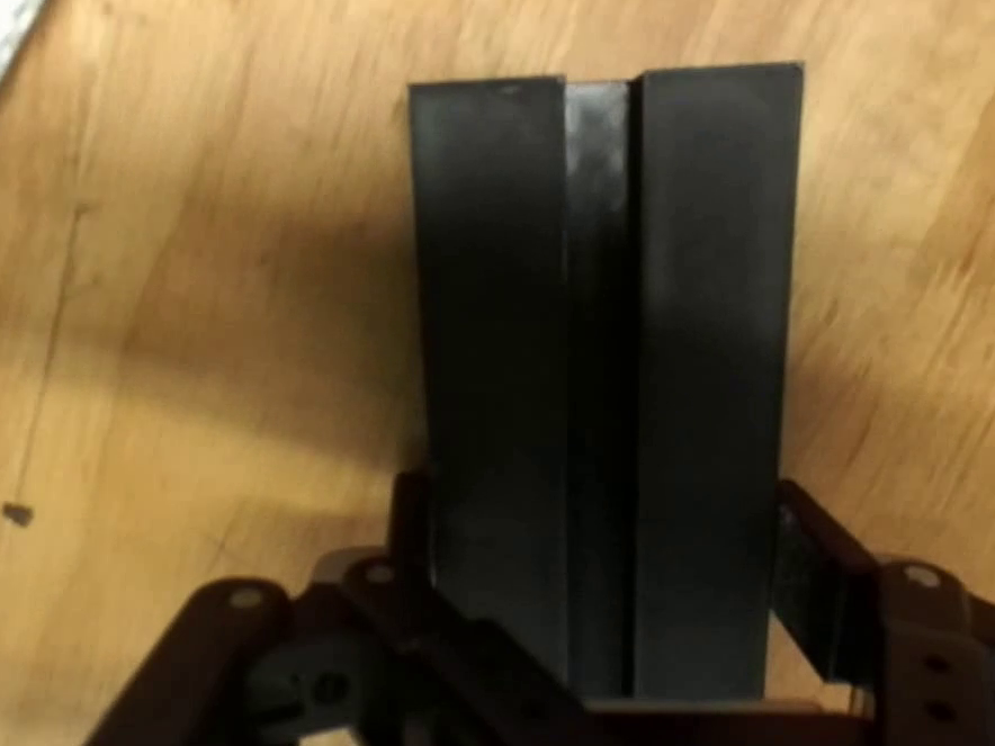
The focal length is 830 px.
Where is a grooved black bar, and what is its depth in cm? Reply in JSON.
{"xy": [718, 118], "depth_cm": 13.1}
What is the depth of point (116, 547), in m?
0.170
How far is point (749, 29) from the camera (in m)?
0.146
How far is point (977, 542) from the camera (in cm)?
17.4
